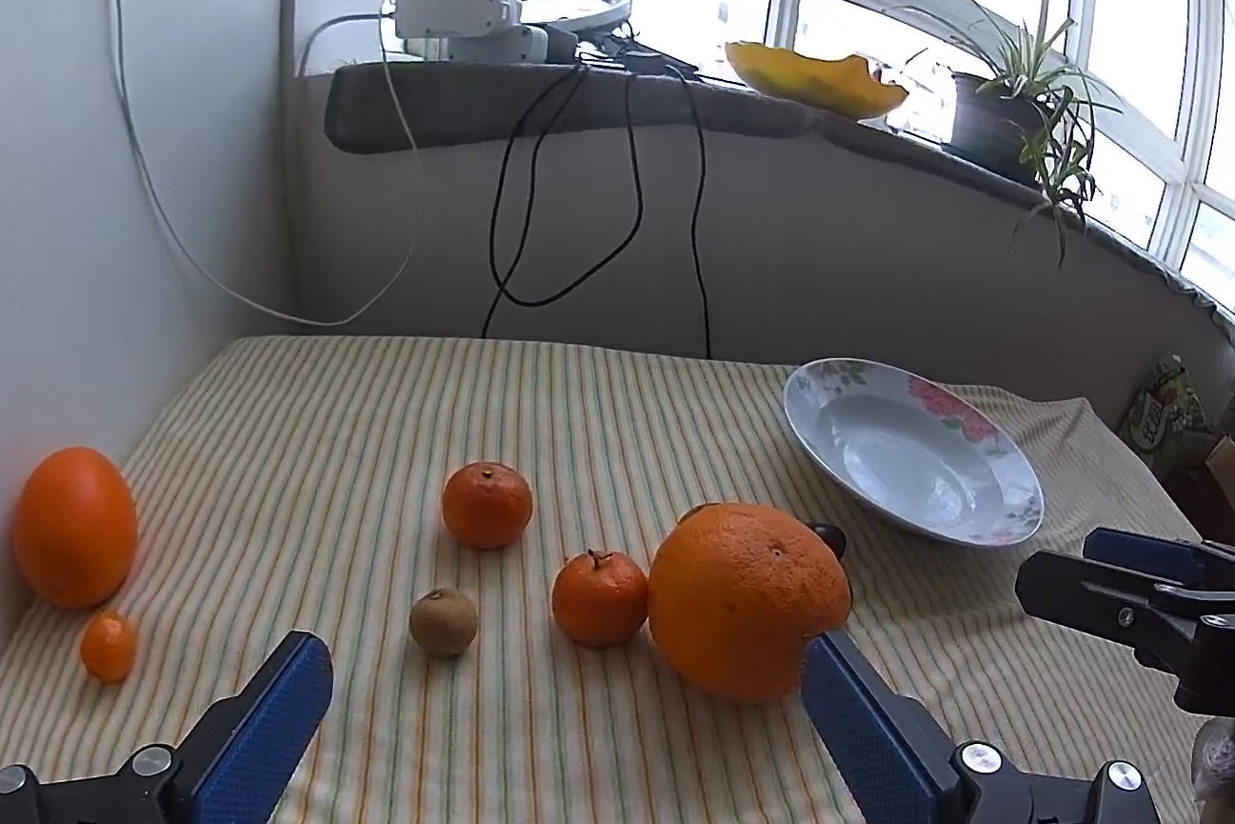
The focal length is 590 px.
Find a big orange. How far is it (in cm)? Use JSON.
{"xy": [745, 598], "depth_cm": 17.5}
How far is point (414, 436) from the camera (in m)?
0.31
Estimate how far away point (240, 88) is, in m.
0.33
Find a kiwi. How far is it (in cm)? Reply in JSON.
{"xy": [444, 621], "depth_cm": 20.0}
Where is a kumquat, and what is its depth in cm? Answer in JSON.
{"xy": [109, 647], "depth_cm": 16.7}
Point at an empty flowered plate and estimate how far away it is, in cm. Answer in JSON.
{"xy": [820, 407], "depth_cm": 33.5}
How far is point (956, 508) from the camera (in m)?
0.29
